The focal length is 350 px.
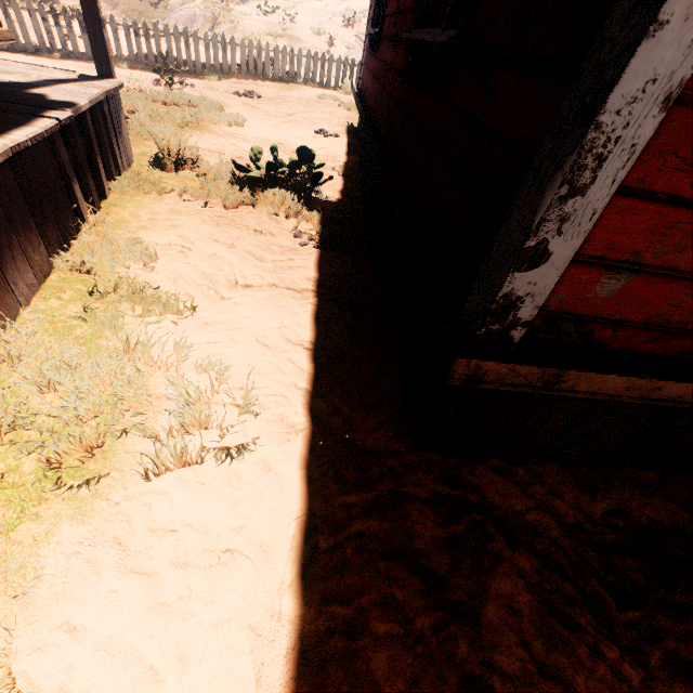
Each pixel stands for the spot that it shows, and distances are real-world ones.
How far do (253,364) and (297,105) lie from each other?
927cm

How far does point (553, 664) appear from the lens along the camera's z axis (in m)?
1.43

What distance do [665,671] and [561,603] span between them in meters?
0.44

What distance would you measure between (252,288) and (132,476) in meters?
1.75

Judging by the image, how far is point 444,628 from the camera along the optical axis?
1451mm

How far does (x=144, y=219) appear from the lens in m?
3.52

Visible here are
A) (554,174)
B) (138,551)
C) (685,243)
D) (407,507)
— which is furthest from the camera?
(407,507)

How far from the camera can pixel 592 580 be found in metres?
1.70

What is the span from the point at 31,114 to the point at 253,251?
1839 millimetres

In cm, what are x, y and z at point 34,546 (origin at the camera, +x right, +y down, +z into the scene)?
(-127, 81, 141)

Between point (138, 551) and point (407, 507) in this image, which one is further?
point (407, 507)

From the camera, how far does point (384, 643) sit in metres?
1.38

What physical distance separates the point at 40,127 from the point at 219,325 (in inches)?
72.7

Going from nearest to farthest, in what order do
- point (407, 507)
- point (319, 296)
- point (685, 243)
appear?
point (685, 243) < point (407, 507) < point (319, 296)

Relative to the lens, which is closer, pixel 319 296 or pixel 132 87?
pixel 319 296

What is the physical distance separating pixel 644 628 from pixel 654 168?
197 cm

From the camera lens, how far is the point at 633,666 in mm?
1452

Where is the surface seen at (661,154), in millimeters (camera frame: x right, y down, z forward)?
(822, -502, 905)

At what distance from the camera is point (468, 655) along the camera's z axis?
141cm

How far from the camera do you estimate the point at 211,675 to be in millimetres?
1230

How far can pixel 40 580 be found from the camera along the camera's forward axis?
1331 millimetres

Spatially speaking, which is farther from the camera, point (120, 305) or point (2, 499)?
point (120, 305)

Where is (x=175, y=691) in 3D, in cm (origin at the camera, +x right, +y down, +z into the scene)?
(-58, 118, 119)
